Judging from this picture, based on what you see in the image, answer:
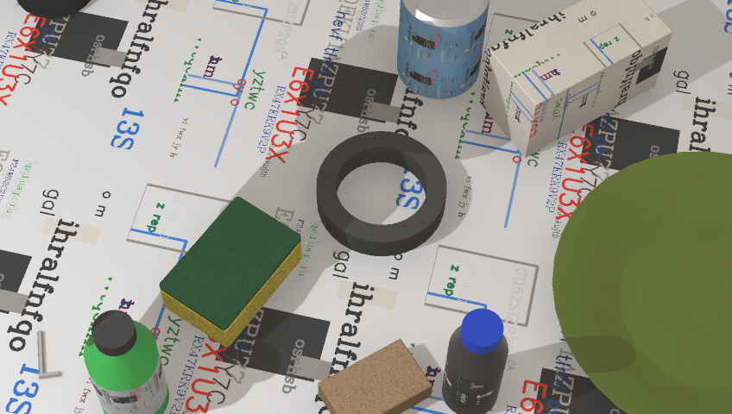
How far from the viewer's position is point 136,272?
44.33 inches

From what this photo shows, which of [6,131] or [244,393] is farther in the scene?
[6,131]

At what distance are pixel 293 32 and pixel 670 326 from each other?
428mm

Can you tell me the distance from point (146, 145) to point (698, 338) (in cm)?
48.9

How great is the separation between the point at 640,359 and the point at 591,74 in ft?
0.78

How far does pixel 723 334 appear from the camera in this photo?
3.612 feet

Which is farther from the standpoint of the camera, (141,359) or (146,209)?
(146,209)

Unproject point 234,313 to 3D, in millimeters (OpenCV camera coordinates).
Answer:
(-102, 82, 1067)

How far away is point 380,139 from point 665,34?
25.5cm

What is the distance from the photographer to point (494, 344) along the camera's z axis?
3.197 feet

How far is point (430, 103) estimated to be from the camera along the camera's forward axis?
3.994 feet

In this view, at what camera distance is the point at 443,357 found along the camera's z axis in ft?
3.58

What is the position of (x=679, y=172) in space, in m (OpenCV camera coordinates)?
(0.264, -0.029, 1.162)

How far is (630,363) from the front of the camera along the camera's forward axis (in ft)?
3.55

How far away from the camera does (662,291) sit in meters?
1.12

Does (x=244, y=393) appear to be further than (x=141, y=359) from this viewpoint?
Yes

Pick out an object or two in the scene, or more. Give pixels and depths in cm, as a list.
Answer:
- box (572,69): 114.0 cm
- bottle (475,363): 99.2 cm

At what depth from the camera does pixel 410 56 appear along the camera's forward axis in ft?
3.87
